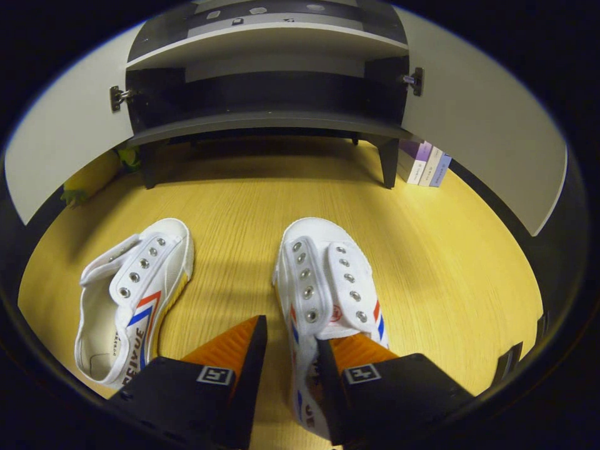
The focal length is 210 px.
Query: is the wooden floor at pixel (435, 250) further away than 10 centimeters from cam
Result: yes
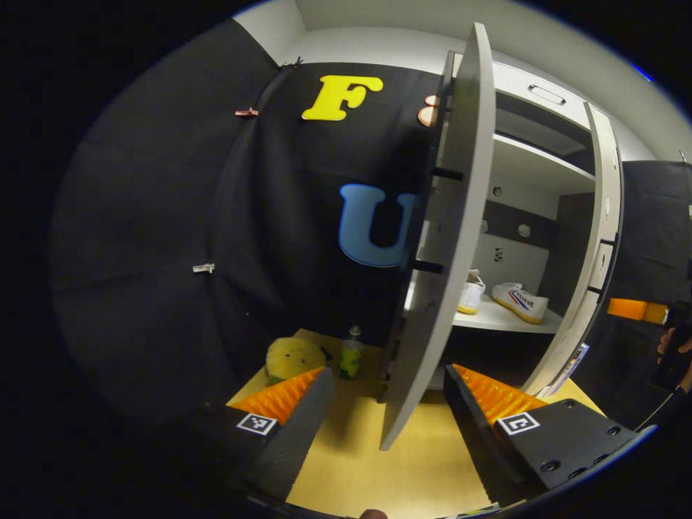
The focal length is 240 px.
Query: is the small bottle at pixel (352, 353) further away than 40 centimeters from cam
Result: yes
